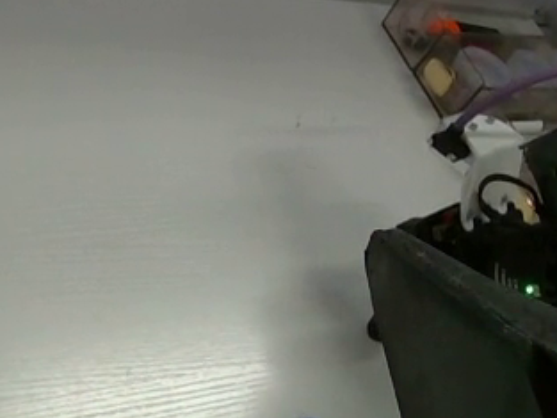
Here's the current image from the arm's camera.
Looking at this photo, what's the depth of pixel column 212, row 153? (in millimetres) Number only.
594
What's the camera's distance to pixel column 100, row 258? (in millimetres) Number only.
491
Tell me how much more distant pixel column 452, row 73 is than pixel column 278, row 408. (in millimetres) Number only.
248
Is pixel column 175, row 255 out past 300 mm from the camera?
yes
Measure pixel column 538, row 214 to pixel column 212, row 153, straight line. (in millimetres) Number only.
270
Guess how far pixel column 32, row 225 is from the lens. (in millimetres) Number only.
481
How far off is pixel column 538, row 214 from whoever took this picture? (in millimetres) Number only.
427
